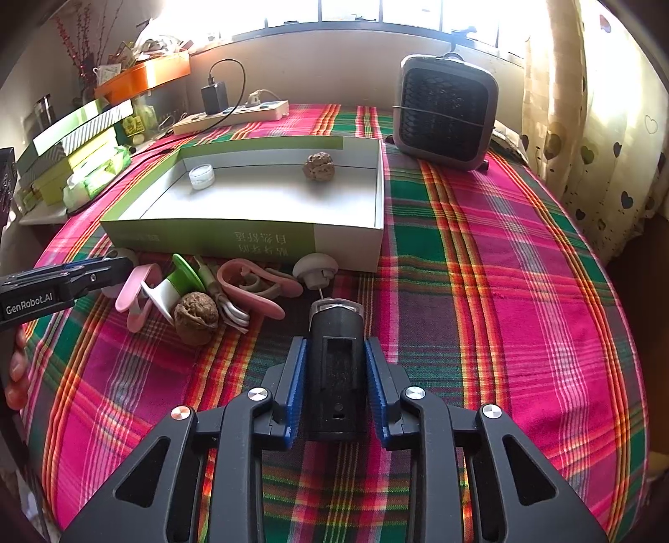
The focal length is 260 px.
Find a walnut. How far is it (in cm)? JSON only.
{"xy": [319, 166], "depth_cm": 21.1}
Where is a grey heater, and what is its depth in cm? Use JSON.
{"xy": [444, 110], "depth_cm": 21.2}
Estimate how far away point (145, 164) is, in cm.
32.0
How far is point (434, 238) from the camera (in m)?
0.182
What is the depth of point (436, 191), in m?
0.225
